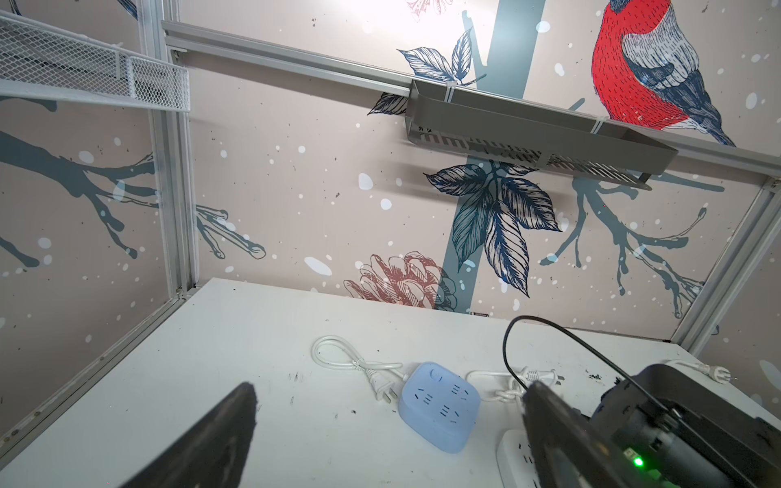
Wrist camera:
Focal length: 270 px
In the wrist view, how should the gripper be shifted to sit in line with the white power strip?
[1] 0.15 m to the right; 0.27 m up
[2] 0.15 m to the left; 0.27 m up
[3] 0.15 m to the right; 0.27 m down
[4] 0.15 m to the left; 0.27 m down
[3]
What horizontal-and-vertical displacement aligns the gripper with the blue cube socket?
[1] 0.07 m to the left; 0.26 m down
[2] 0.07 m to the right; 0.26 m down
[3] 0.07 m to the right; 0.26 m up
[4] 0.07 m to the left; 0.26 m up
[2]
